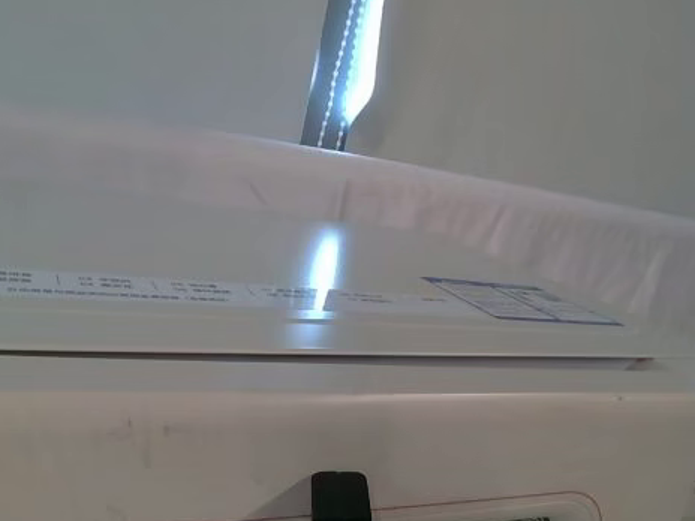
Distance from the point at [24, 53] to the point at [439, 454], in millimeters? 586 millimeters
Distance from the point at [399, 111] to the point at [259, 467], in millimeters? 694 millimeters
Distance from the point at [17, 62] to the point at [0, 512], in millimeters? 553 millimeters
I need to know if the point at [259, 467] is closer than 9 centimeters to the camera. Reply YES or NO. NO
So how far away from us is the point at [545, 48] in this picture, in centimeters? 87.6 centimeters
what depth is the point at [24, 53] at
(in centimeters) 57.2 centimeters
